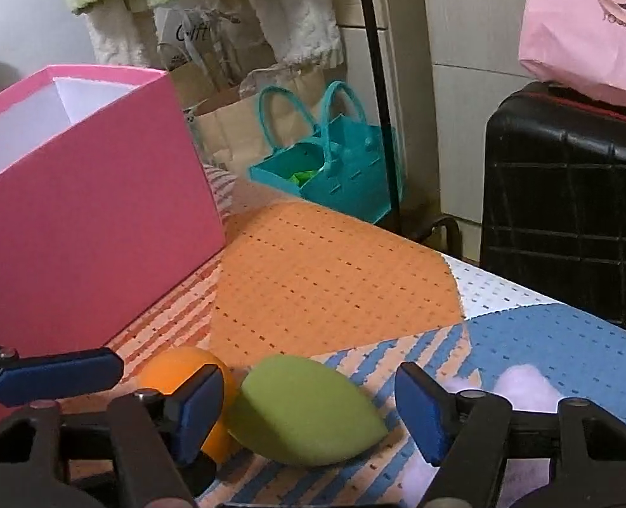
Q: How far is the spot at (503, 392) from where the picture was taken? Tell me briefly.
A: Looking through the camera, the spot at (503, 392) is about 14.3 centimeters away.
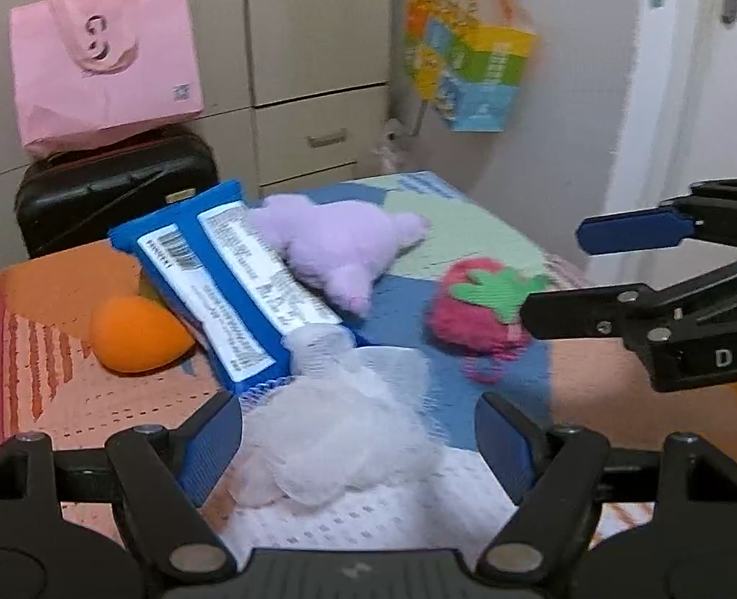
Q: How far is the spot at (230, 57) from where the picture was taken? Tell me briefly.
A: Looking through the camera, the spot at (230, 57) is about 97.7 centimeters away.
